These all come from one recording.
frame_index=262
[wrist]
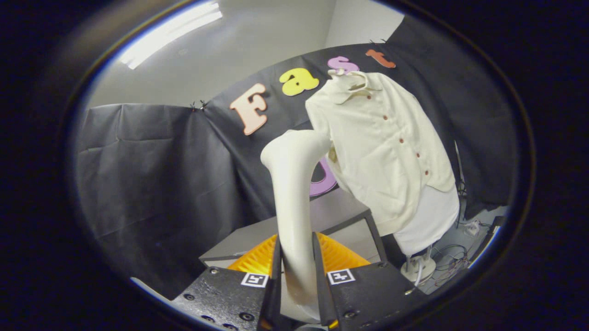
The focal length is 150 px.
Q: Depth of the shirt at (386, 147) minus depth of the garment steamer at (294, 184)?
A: 259 millimetres.
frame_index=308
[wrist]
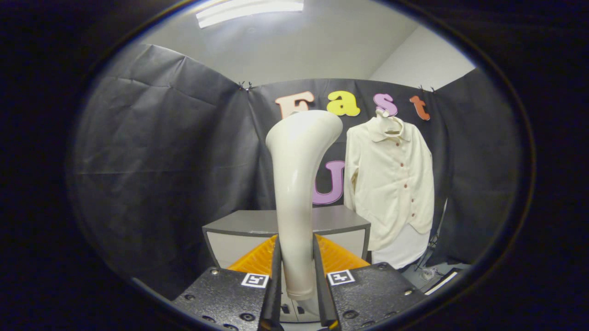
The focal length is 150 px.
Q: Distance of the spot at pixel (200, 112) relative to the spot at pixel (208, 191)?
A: 415 millimetres.
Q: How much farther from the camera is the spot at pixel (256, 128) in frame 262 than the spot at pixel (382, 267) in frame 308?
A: 750 millimetres.
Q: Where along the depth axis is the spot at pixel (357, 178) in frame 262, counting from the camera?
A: 409 millimetres.
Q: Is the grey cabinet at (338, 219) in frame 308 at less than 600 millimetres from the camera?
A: Yes.
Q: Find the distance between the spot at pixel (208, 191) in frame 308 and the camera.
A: 584 millimetres.
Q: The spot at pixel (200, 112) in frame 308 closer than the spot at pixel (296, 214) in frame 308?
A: No.
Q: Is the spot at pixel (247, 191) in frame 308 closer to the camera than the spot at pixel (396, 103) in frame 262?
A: No.
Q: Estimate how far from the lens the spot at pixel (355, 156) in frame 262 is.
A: 411 millimetres.
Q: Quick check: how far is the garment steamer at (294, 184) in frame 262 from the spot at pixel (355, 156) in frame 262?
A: 327 millimetres.
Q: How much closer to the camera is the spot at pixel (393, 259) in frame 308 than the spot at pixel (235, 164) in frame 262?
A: 358 millimetres.
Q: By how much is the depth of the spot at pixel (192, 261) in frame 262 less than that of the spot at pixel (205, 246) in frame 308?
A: 125 millimetres.
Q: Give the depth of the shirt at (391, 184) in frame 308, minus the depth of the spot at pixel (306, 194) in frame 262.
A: 364 millimetres.
